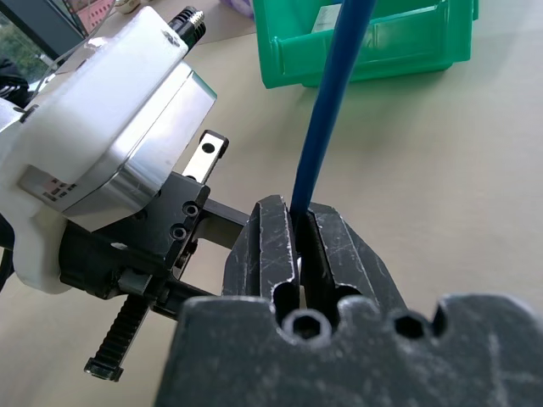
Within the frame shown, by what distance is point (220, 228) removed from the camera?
148 mm

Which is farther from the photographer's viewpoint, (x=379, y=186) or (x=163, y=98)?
(x=379, y=186)

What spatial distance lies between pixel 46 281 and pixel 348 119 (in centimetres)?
17.8

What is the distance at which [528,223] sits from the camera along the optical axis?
0.132 m

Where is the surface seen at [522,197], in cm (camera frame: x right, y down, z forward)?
(10.7, -0.2, 13.9)

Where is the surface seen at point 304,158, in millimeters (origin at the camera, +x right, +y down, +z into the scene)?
(9, -10, 81)

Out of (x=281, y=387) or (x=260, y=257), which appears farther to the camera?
(x=260, y=257)

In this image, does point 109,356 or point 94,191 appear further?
point 109,356

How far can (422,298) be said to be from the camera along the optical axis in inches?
5.22

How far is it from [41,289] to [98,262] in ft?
0.073

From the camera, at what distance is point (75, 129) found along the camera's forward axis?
64 mm

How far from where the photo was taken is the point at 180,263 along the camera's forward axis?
0.129 metres

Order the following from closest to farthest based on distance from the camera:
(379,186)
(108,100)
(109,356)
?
1. (108,100)
2. (109,356)
3. (379,186)

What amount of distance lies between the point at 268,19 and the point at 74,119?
0.596 ft

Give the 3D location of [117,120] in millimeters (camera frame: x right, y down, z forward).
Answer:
(-31, -17, 69)

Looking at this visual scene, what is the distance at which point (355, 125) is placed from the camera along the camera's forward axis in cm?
20.5

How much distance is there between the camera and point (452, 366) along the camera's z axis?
40 millimetres

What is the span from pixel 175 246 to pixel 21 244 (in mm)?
46

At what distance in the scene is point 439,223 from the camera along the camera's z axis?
14.9 centimetres

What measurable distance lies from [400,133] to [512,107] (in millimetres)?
53

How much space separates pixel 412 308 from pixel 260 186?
11.3 centimetres

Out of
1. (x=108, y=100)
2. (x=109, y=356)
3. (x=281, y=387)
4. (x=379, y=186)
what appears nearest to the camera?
(x=281, y=387)

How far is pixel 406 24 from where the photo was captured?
0.170 m
